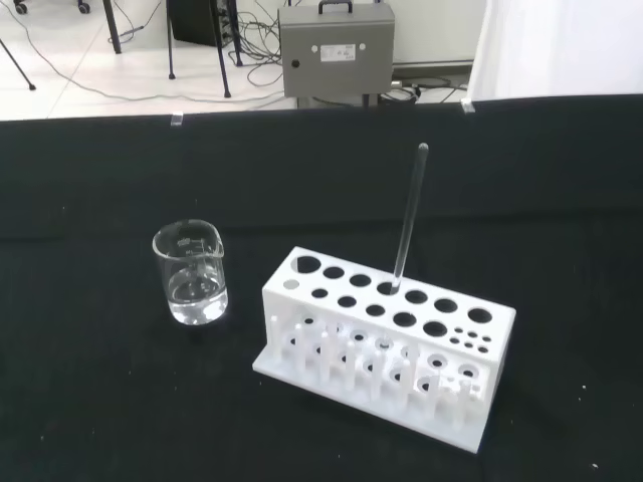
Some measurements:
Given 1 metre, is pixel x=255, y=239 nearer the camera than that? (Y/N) Y
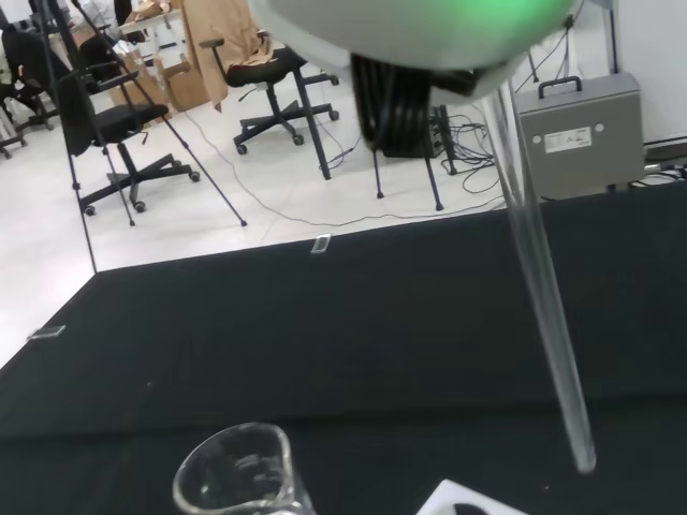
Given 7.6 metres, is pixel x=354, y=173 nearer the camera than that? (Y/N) Y
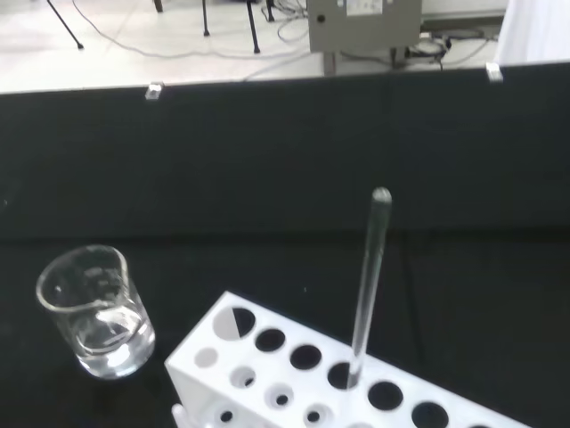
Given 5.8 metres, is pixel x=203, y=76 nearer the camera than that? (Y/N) Y
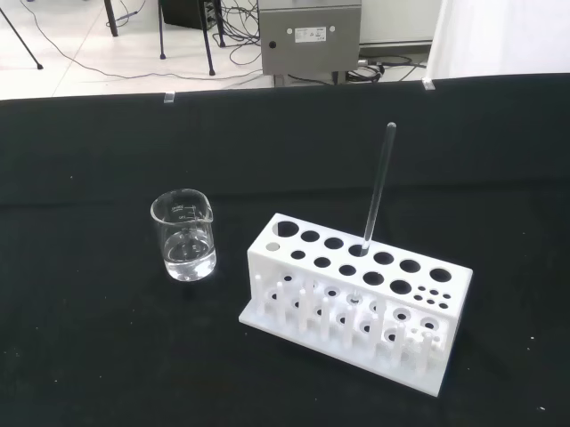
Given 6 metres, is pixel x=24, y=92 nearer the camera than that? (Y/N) Y
